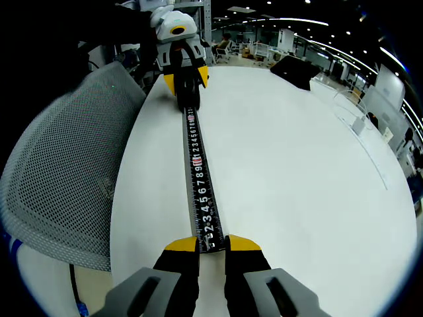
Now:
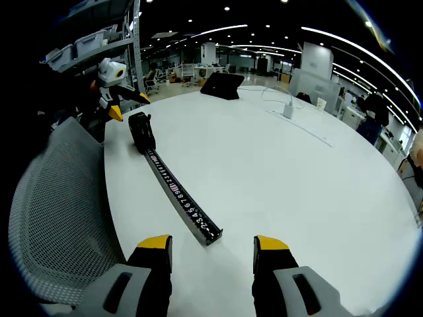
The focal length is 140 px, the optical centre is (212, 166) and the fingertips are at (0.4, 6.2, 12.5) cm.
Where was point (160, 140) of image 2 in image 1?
[208, 104]
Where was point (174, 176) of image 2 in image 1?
[203, 145]
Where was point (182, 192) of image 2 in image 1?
[203, 170]
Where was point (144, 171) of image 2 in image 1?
[176, 133]
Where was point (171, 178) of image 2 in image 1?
[199, 147]
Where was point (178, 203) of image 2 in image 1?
[192, 185]
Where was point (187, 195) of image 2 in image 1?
[208, 177]
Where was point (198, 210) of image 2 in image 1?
[212, 204]
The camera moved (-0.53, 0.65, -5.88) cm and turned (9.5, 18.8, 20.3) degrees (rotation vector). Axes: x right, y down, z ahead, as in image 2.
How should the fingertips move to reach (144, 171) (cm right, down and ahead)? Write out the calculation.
Same point in image 1: (176, 133)
Lens distortion: too large to triangulate
Depth by eye ≈ 24.5 cm
Right of the camera ≈ -13.0 cm
Down from the camera ≈ 0.8 cm
Offset = (right, down, depth) - fingertips = (-13.0, 0.8, 24.5) - (0.4, 6.2, 12.5) = (-13.4, -5.4, 12.0) cm
Between the fingers? no
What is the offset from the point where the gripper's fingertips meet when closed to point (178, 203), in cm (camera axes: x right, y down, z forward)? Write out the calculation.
Same point in image 1: (192, 185)
Lens distortion: small
Corrected for the turn = (192, 185) rotated by (-9.5, -18.8, -20.3) degrees = (154, 228)
Disparity in y = 228 - 203 = 25 px
Pixels from centre = 228 - 166 = 62 px
Depth = (focal length · move down - pixels from centre · move ahead) / disparity = (140 · 0.65 - 62 · (-5.88)) / 25 = (91 - (-364.56)) / 25 = 455.56 / 25 = 18.2 cm
Right of the camera ≈ -4.6 cm
Down from the camera ≈ 5.0 cm
Offset = (right, down, depth) - fingertips = (-4.6, 5.0, 18.2) - (0.4, 6.2, 12.5) = (-5.0, -1.2, 5.7) cm
Between the fingers? no
